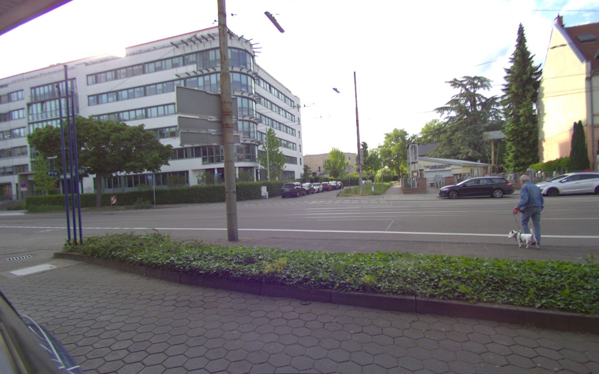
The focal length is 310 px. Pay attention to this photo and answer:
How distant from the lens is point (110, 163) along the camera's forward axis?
1238 inches

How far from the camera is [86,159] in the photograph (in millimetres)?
30757

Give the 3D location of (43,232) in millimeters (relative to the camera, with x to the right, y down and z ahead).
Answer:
(-13014, 2340, 16102)

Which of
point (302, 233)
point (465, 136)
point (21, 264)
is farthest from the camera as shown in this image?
point (465, 136)

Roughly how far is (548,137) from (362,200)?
24915 millimetres

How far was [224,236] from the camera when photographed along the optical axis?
1125cm

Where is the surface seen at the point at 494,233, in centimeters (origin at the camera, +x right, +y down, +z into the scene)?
(582, 134, 905)

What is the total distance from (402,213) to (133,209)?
86.7 feet

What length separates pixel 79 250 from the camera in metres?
7.71

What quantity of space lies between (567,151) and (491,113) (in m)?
51.2

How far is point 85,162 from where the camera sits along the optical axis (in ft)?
102

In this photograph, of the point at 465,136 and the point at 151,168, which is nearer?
the point at 151,168

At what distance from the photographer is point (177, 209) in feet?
93.7

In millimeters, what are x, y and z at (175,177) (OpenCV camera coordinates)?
(-15681, -1076, 40827)

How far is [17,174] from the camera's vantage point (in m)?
49.6

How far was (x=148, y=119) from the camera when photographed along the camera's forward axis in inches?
1758

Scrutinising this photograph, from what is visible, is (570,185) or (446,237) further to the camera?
(570,185)

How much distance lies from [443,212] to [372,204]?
7.60 m

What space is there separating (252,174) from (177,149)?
1073cm

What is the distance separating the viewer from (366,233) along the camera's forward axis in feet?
33.3

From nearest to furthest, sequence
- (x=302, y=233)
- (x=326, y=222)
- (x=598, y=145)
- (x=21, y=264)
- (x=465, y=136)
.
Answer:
(x=21, y=264) < (x=302, y=233) < (x=326, y=222) < (x=598, y=145) < (x=465, y=136)

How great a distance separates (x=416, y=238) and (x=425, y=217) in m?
4.52

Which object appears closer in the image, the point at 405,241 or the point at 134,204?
the point at 405,241
